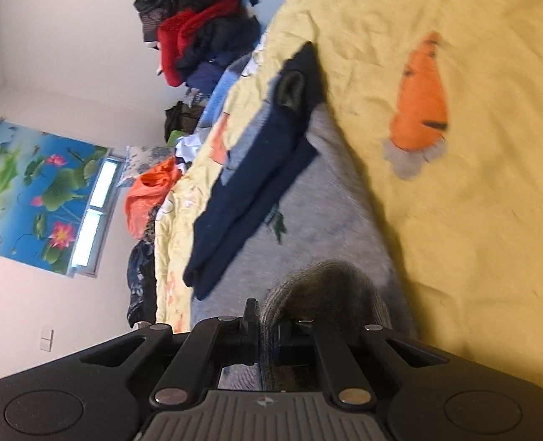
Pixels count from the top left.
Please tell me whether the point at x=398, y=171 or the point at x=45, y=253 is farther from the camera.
The point at x=45, y=253
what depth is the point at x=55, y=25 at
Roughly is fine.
1.8 m
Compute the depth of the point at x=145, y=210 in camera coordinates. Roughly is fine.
1.2 m
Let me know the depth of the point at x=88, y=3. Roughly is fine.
1.7 m
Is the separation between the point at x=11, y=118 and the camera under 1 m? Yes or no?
No
